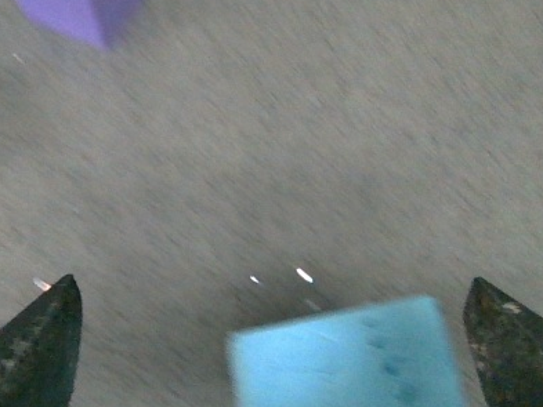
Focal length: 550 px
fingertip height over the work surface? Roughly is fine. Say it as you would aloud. Seventeen centimetres
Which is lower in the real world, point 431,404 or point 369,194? Point 369,194
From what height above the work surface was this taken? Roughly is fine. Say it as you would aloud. Twenty-eight centimetres
